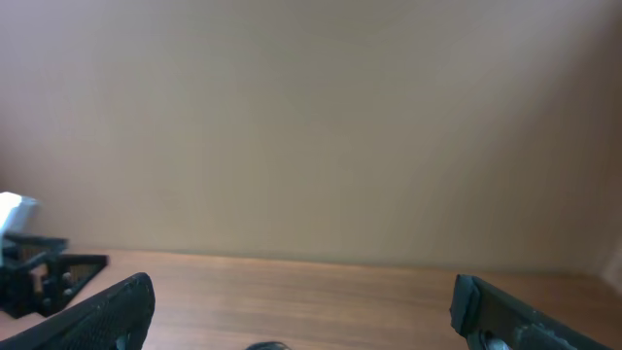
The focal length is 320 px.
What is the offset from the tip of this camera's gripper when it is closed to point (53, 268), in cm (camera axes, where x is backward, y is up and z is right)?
(-24.5, -6.8, -27.6)

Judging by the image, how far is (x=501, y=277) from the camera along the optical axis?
75.1cm

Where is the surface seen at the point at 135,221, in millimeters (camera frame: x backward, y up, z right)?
(-898, -134, -493)

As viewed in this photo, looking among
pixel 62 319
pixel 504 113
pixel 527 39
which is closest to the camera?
pixel 62 319

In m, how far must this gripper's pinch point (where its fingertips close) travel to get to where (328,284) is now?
0.71

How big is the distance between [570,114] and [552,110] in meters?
0.03

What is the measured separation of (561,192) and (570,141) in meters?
0.12

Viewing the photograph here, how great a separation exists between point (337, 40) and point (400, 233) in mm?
472

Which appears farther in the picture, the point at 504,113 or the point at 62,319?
the point at 504,113

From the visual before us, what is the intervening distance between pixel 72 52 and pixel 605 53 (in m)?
1.07

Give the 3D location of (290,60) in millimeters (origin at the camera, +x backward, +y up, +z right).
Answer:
(-641, 231, -36)

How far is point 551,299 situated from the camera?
0.68 meters

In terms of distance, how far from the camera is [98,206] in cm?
89.7

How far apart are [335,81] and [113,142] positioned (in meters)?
0.58

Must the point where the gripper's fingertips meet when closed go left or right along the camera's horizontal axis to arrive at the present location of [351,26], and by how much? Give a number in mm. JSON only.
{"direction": "right", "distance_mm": 83}

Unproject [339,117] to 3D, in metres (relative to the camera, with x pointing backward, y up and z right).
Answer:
(-0.676, 0.123, 0.068)

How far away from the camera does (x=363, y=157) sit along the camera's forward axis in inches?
27.87

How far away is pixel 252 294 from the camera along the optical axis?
75.2 centimetres

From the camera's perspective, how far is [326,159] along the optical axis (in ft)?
2.38

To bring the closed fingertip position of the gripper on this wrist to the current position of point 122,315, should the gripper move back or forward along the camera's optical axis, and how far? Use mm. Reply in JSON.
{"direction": "back", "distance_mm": 17}

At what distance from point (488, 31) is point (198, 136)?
2.091 ft

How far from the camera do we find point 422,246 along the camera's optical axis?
30.87 inches

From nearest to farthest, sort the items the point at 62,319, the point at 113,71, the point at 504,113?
the point at 62,319 → the point at 504,113 → the point at 113,71

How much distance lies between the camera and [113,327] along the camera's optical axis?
7.5 centimetres

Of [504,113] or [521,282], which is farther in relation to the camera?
[521,282]

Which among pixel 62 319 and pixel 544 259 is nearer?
pixel 62 319

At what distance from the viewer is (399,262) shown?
2.670 feet
